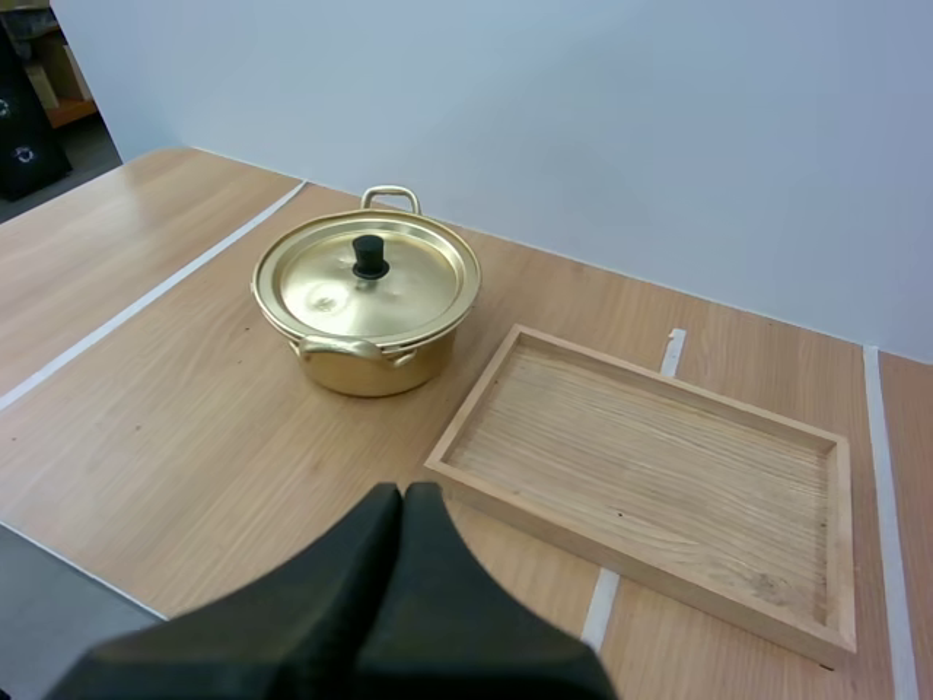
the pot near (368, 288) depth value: 41 centimetres.
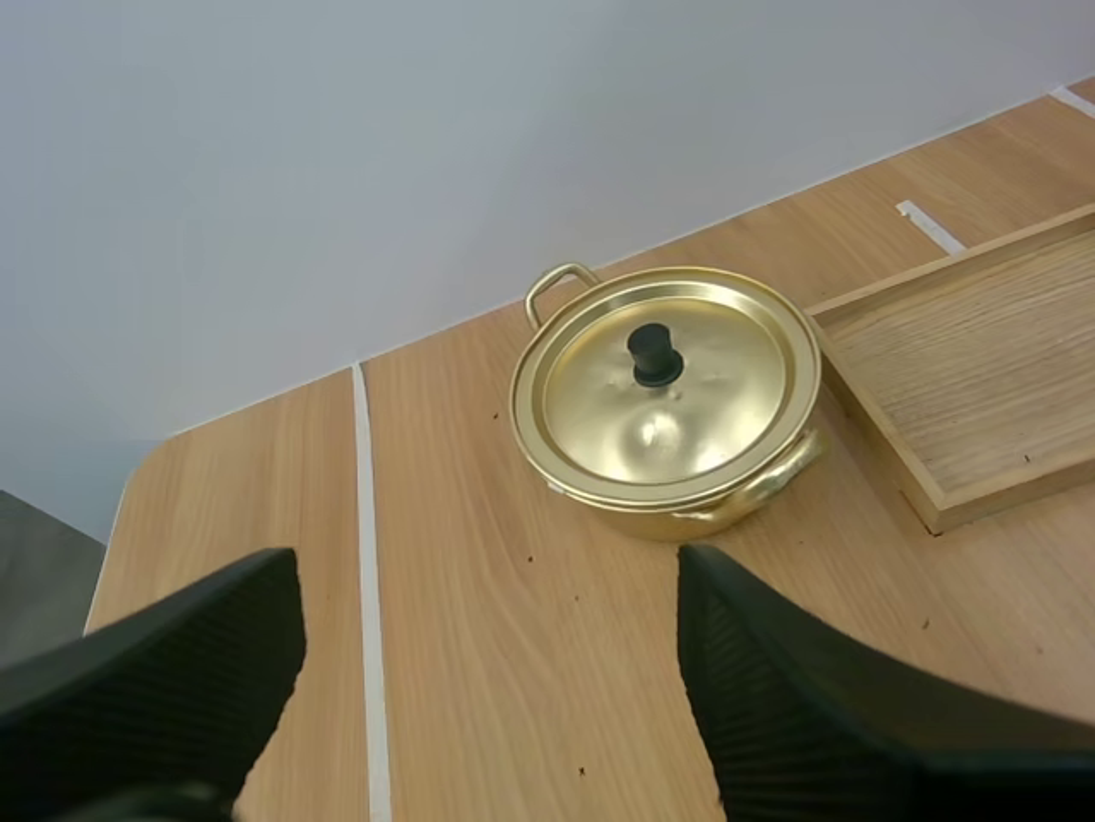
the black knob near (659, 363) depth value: 35 centimetres.
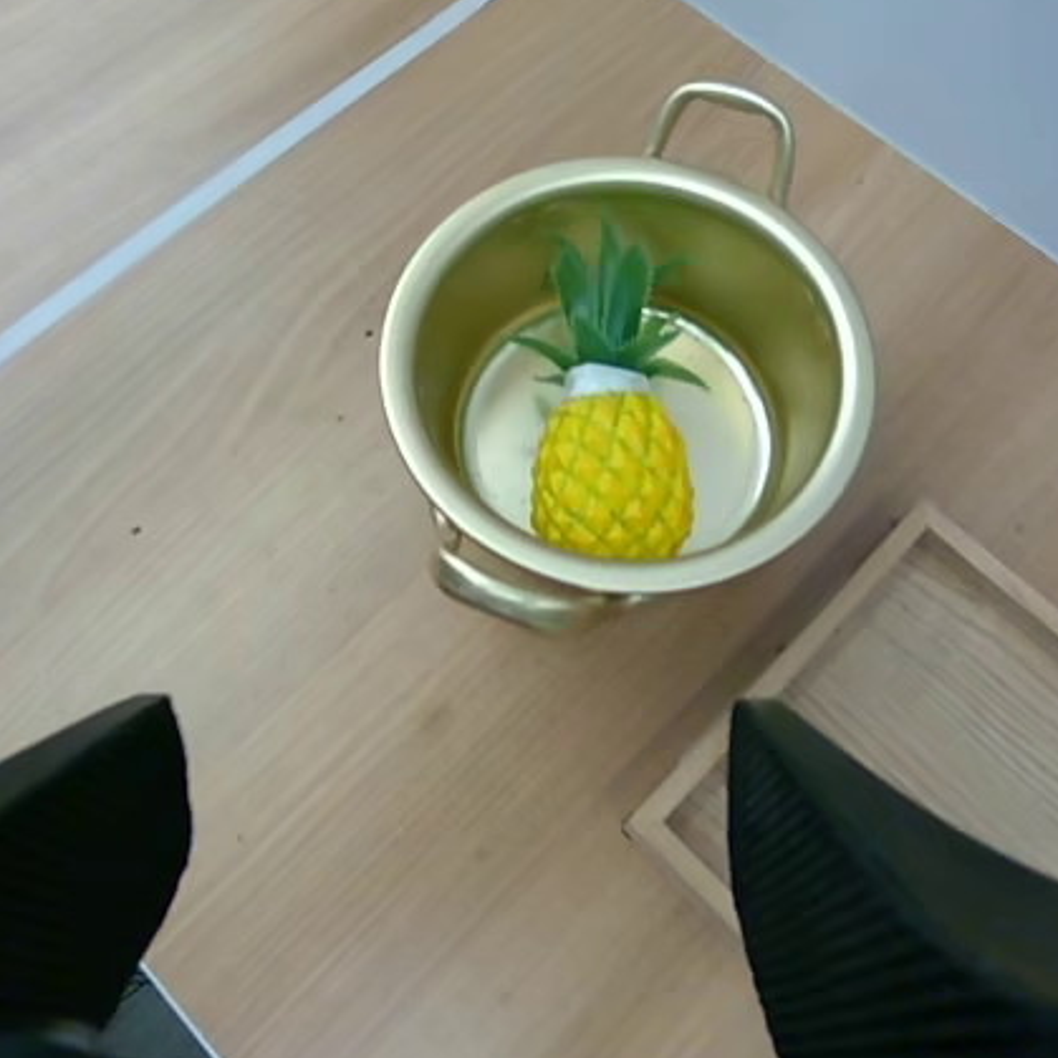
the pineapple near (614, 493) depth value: 33 centimetres.
